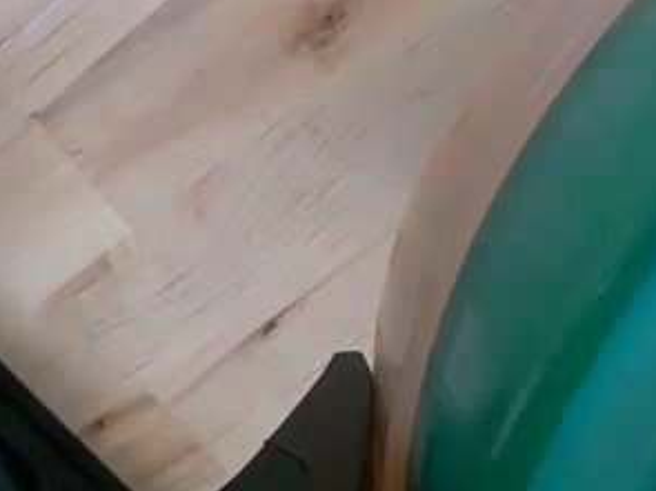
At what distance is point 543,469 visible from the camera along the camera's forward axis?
52mm

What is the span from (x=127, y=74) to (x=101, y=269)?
0.063 metres

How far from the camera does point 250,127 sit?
0.689 ft

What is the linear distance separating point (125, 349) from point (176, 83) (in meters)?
0.092

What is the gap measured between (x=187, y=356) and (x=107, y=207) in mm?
56

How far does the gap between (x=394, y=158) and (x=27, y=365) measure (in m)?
0.143

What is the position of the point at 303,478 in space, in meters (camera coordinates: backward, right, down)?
(-0.065, -0.002, 0.021)

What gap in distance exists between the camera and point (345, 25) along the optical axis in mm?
198

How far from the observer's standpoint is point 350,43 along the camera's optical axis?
0.200 m

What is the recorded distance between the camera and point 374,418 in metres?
0.082

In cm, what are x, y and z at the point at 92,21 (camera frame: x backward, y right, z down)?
(-20.1, -6.6, -6.3)

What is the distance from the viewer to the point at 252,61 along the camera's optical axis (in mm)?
203

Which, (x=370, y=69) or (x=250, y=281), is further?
(x=250, y=281)

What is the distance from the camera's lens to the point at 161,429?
252mm

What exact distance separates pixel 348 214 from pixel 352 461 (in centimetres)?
15.3

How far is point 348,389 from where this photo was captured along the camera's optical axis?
0.088 meters

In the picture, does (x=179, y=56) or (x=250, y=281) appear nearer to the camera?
(x=179, y=56)

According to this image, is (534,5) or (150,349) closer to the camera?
(534,5)

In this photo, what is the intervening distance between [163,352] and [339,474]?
184mm

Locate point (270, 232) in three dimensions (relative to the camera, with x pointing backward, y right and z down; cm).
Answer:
(-22.2, -1.8, -0.4)

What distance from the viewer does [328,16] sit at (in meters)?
0.197
